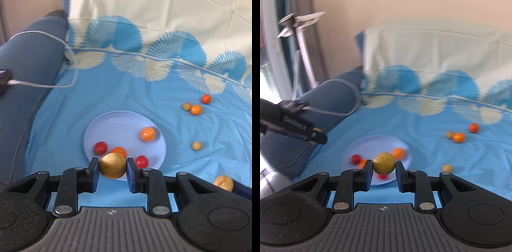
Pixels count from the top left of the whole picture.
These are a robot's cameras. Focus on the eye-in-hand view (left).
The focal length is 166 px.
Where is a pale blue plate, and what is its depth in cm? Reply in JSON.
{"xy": [113, 126], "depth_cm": 42.1}
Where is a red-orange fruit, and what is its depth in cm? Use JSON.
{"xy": [205, 98], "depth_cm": 51.5}
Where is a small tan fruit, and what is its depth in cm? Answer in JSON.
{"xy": [186, 105], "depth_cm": 49.3}
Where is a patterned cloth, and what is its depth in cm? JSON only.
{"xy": [218, 135], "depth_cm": 44.6}
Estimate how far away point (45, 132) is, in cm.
39.2
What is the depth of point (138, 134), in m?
0.416
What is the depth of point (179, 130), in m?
0.445
